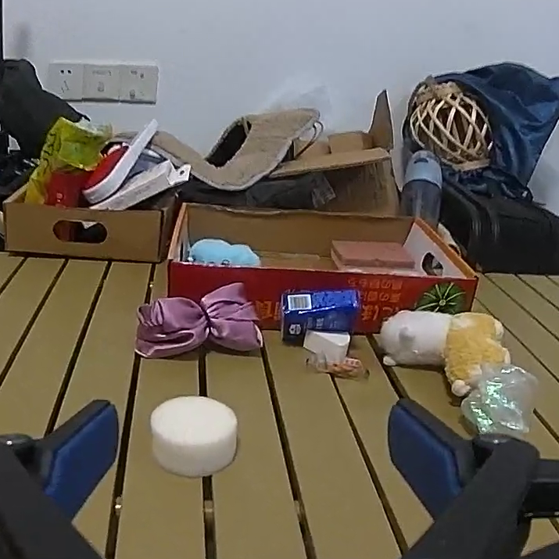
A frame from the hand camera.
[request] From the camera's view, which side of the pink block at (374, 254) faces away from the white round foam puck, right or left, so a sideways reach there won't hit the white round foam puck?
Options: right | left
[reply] right
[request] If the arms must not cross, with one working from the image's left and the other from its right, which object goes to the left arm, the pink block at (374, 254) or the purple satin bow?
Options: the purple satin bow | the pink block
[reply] the purple satin bow
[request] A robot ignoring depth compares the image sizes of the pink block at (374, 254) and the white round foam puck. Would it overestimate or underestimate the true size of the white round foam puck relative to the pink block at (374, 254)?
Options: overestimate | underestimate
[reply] overestimate
